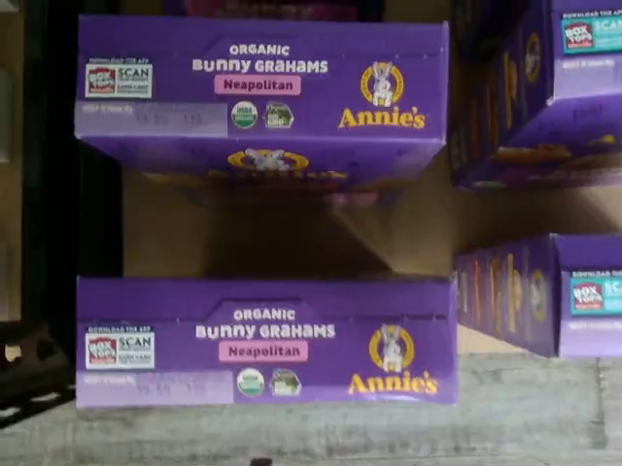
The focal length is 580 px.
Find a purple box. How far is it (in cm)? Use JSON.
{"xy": [162, 342], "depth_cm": 21.0}
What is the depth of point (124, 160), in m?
0.257
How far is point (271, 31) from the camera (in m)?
0.218
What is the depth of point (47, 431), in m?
0.485
